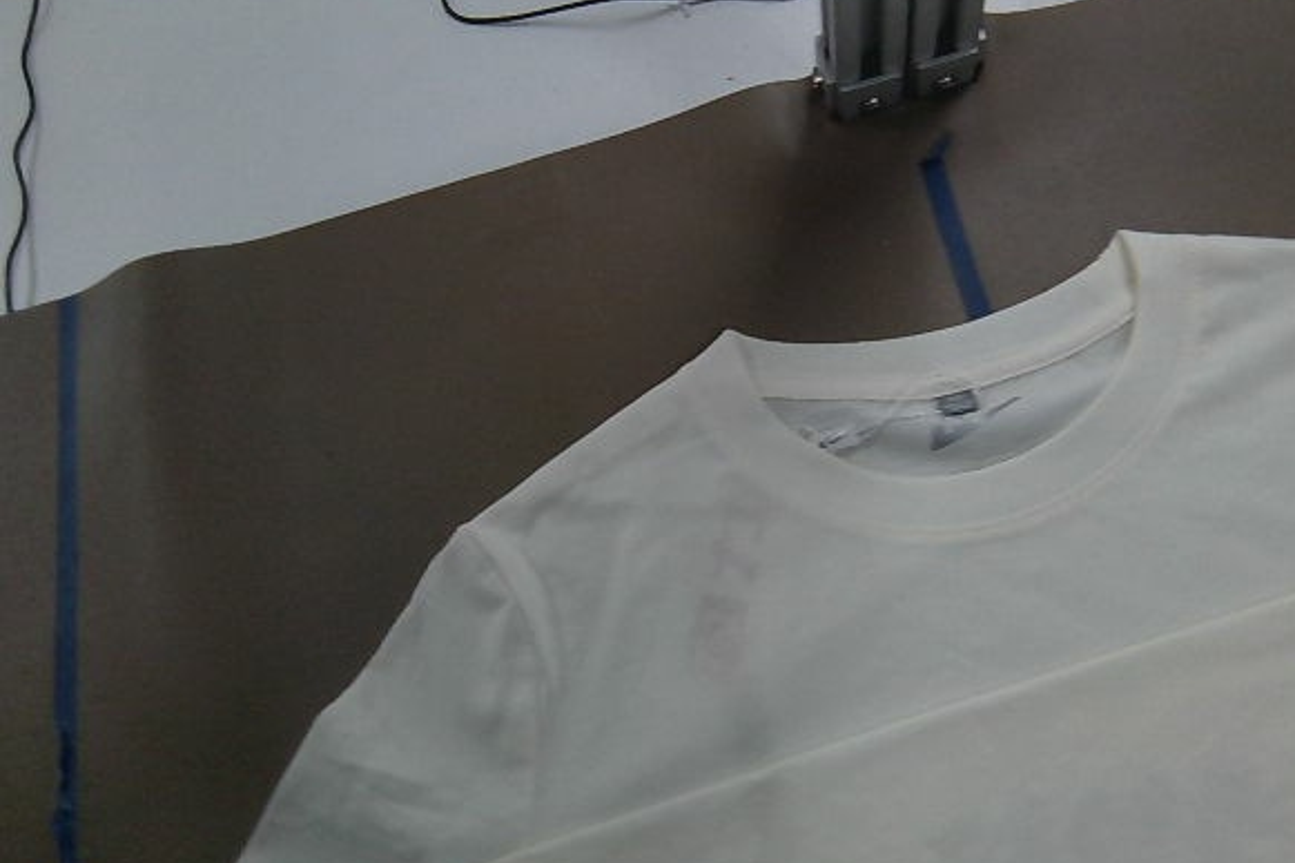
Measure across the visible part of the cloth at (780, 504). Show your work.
True size ≈ 16.4 cm
Endpoints: (717, 340), (869, 733)
Apparent size = √((869 − 717)² + (733 − 340)²) = 421 px
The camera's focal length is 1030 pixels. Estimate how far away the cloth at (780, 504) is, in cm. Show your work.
Depth = focal length × true size ÷ apparent size = 1030 × 16.4 ÷ 421 = 40.1 cm
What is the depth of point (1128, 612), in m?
0.371
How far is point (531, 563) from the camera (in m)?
0.408
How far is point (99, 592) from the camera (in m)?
0.433
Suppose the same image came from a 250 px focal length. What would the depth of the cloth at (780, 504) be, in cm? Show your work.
Depth = focal length × true size ÷ apparent size = 250 × 16.4 ÷ 421 = 9.7 cm
